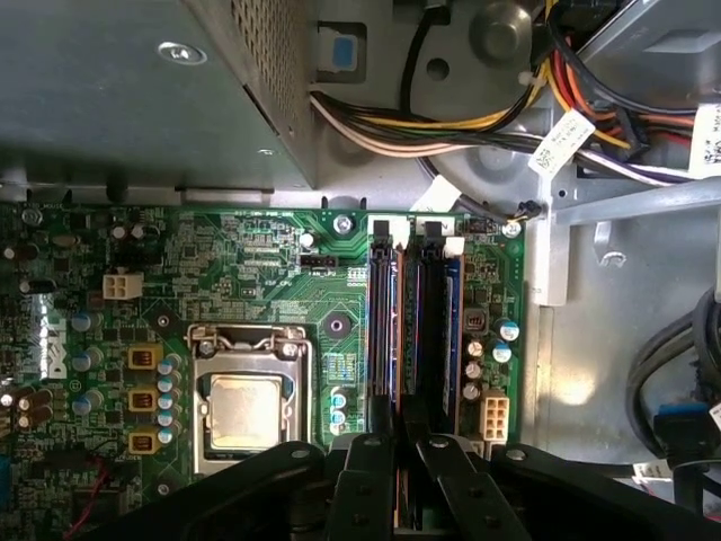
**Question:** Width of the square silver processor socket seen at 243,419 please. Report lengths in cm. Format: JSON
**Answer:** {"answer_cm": 3.1}

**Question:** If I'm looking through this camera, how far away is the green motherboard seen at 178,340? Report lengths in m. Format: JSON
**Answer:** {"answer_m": 0.191}

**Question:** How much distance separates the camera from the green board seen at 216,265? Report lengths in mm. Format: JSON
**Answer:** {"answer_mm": 191}

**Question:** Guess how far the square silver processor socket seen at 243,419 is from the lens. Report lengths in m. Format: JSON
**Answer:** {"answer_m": 0.190}

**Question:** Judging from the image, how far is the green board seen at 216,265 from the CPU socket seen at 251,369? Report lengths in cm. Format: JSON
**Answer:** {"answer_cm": 4.7}

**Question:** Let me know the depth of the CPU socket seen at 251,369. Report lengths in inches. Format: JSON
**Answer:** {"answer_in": 7.4}

